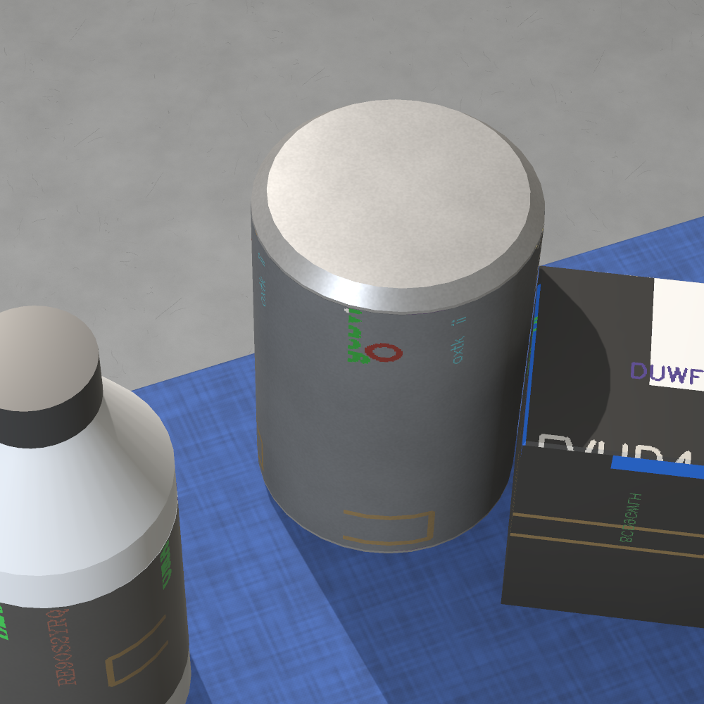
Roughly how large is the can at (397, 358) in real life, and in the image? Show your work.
True size ≈ 12.6 cm
Edge pixels: (397, 99), (397, 552)
Size in the image = 552 − 99 = 453 px
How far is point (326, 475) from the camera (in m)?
0.548
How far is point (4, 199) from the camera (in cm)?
187.3
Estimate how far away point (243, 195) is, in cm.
188.2
